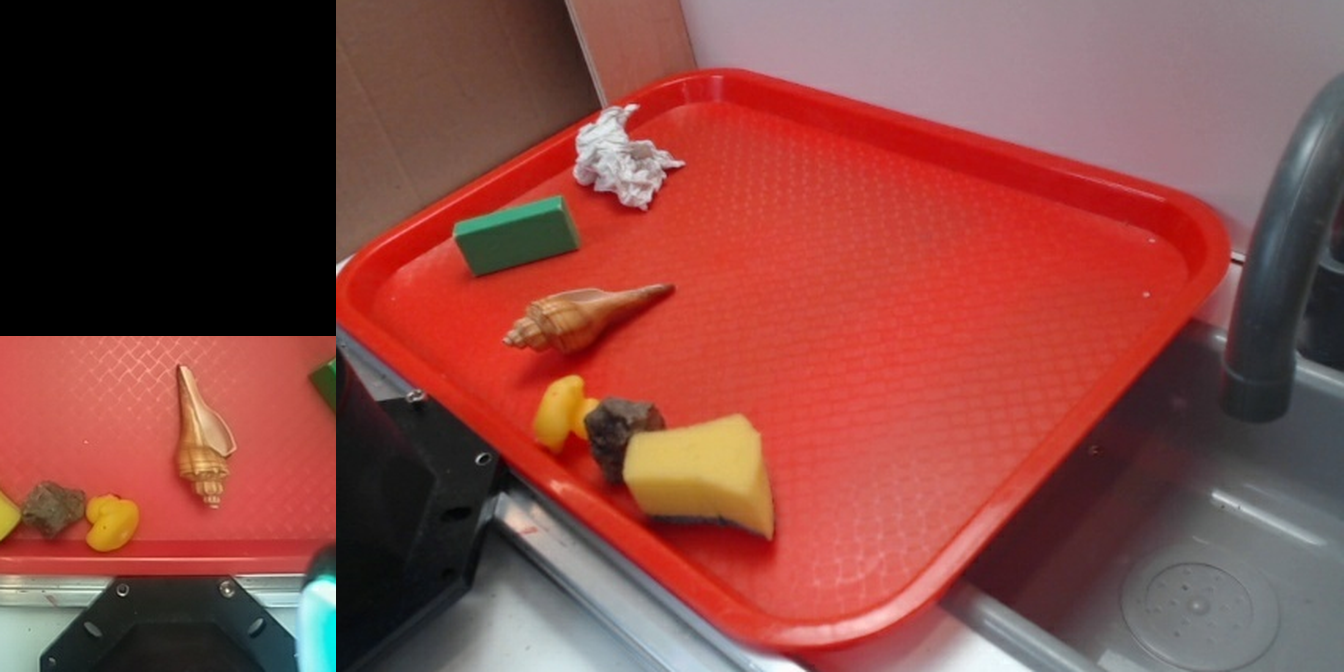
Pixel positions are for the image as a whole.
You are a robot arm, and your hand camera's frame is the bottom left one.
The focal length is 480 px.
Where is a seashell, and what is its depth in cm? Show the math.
Pixel: (200, 440)
Edges: (180, 436), (232, 436)
Size in pixels = 232 - 180 = 52 px
True size ≈ 3.0 cm
Distance = focal length · true size / size in pixels = 480 · 3.0 / 52 = 27.7 cm
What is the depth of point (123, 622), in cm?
25.1
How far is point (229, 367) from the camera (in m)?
0.290
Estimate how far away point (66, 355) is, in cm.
29.0
